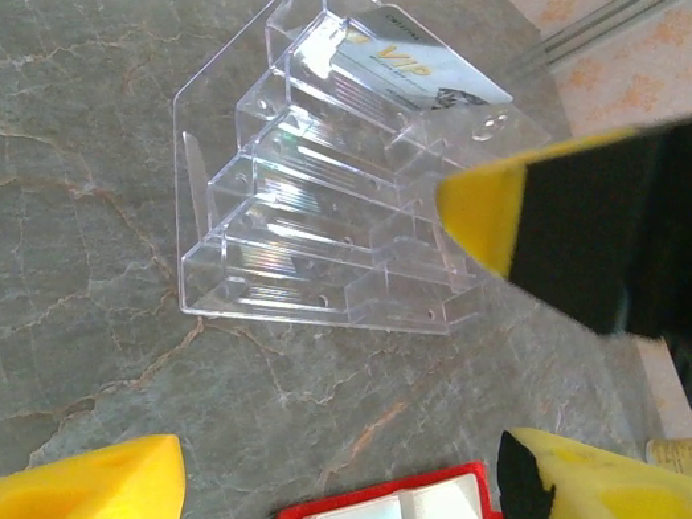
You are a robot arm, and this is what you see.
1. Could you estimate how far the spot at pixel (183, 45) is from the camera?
254 mm
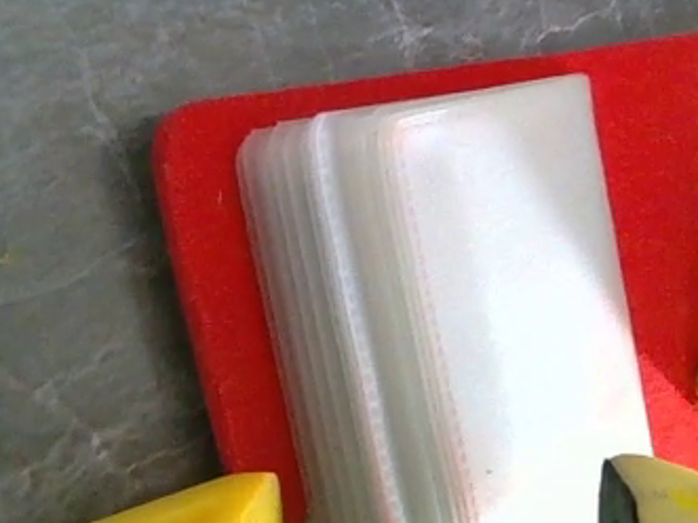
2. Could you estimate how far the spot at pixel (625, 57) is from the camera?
157 mm
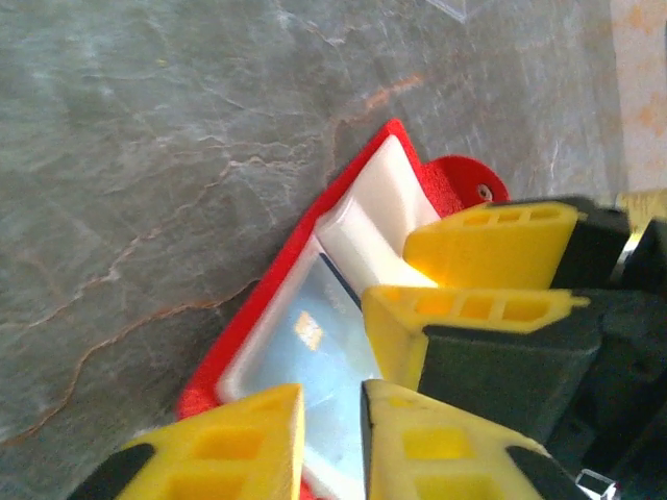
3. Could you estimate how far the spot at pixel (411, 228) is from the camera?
179 mm
